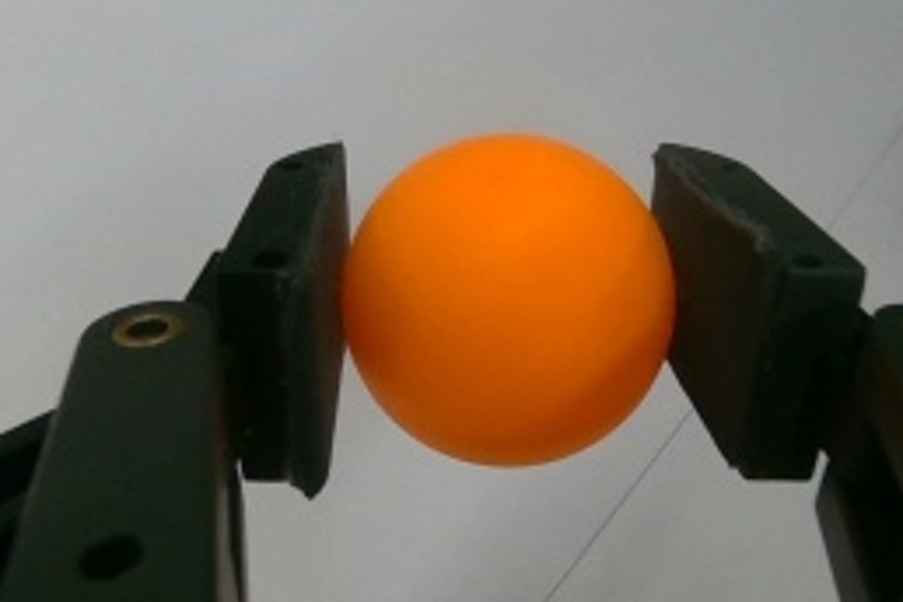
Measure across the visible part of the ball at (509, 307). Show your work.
Physical size ≈ 4.6 cm
Edges: (509, 134), (509, 463)
Apparent size = 463 − 134 = 329 px
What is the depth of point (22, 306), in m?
0.232
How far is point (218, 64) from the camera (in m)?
0.289
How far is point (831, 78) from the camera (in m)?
0.312
